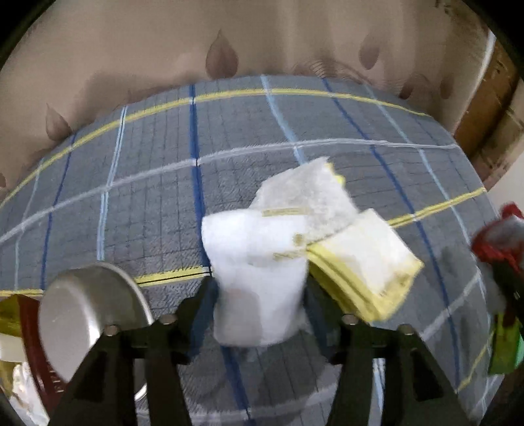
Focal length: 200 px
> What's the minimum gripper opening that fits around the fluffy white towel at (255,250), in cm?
5.0 cm.
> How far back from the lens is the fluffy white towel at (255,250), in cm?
10.3 cm.
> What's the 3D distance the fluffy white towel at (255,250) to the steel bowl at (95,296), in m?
0.110 m.
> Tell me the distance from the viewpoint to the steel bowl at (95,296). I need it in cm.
9.2 cm.
